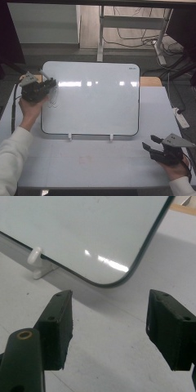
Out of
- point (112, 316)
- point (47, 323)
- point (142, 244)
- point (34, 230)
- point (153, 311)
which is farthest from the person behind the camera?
point (34, 230)

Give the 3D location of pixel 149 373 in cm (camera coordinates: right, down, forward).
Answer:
(4.4, 6.8, 15.2)

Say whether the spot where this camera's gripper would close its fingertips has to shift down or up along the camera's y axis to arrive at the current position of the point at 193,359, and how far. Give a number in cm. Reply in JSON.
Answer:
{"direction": "down", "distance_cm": 2.1}

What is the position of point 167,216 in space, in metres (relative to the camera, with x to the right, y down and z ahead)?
(0.142, -0.157, 0.362)

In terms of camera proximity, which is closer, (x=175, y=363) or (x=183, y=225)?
(x=175, y=363)

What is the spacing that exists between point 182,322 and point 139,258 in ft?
0.353

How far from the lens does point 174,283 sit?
8.96 inches

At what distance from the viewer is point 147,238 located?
0.166m

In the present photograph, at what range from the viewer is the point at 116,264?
17.3cm

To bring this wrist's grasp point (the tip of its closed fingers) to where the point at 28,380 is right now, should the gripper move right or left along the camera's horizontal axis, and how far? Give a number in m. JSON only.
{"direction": "left", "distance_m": 0.026}

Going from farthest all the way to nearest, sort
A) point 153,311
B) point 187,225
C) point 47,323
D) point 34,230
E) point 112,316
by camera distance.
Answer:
point 187,225 → point 34,230 → point 112,316 → point 153,311 → point 47,323

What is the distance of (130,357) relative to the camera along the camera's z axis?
6.35 inches

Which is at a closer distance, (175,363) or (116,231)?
(175,363)

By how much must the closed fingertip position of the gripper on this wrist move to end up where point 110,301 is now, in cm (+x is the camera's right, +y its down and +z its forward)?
(0.8, 0.3, 9.3)

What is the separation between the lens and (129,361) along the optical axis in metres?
0.159

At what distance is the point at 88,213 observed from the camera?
0.194 meters

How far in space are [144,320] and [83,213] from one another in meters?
0.134

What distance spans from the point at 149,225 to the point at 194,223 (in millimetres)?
237

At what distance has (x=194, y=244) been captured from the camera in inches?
11.44

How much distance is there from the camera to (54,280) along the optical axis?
22.8 centimetres

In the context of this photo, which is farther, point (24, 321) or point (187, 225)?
point (187, 225)

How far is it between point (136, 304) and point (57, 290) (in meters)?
0.095

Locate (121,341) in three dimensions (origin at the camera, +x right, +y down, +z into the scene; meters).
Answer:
(0.022, 0.046, 0.172)

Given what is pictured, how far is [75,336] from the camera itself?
0.571 feet

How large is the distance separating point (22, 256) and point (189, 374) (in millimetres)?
251

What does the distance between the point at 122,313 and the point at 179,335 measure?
0.401ft

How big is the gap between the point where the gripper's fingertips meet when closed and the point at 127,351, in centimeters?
7.3
